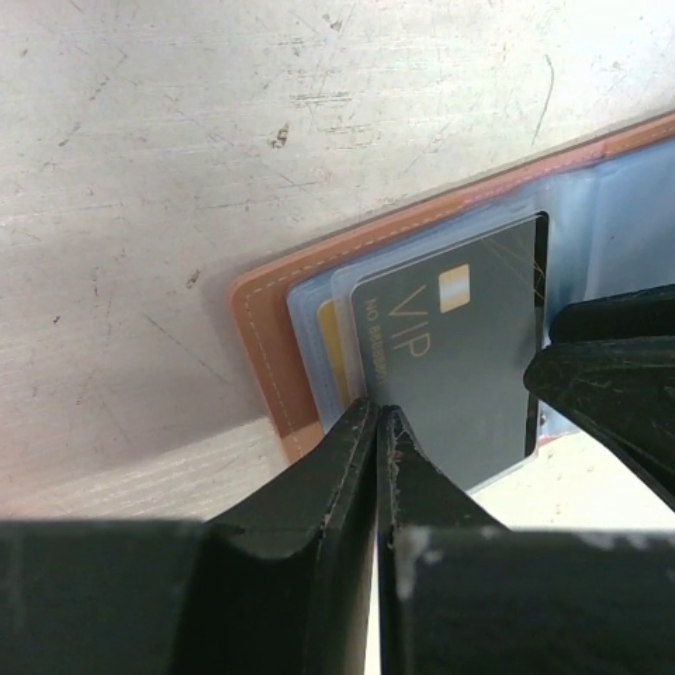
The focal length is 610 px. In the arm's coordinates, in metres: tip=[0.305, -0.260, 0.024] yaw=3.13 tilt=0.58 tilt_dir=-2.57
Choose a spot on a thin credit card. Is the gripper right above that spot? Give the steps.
Thin credit card: at (449, 310)
Where the gripper would land: (351, 381)
Offset right in the image ≈ 0.024 m
Offset up in the image ≈ 0.019 m
Image right, in the arm's axes = (cos(yaw), sin(yaw)) = (cos(3.13), sin(3.13)) = (-1.000, 0.012)
Image up, in the arm's axes = (-sin(yaw), cos(yaw)) = (-0.012, -1.000)
Move = offset right · image right + offset up · image up = 0.024 · (-1.000, 0.012) + 0.019 · (-0.012, -1.000) = (-0.024, -0.019) m
Goal = tip + move = (0.305, -0.260) + (-0.024, -0.019) = (0.281, -0.279) m
Distance to move = √((-0.024)² + (-0.019)²) = 0.031 m
Lined up (within 0.02 m)? 0.031 ≥ 0.02, so no
